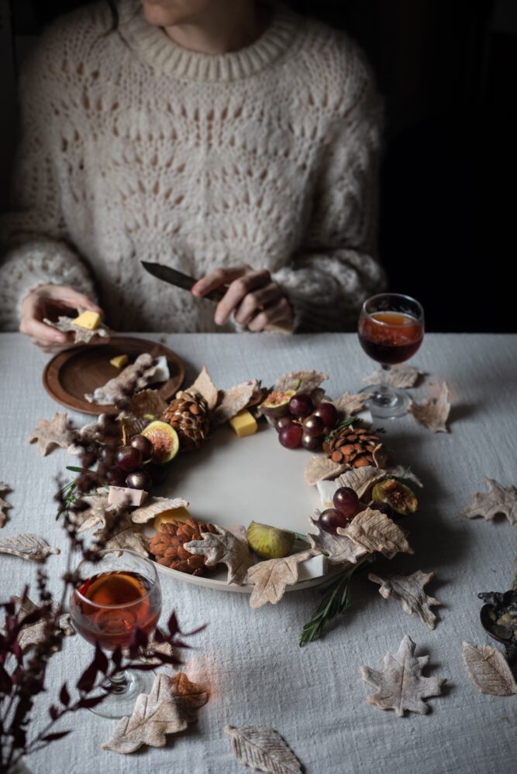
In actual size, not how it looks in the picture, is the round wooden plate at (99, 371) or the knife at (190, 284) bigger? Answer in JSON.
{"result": "knife"}
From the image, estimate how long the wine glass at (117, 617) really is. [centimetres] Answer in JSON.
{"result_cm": 13.7}
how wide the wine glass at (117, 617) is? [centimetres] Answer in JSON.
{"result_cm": 7.3}
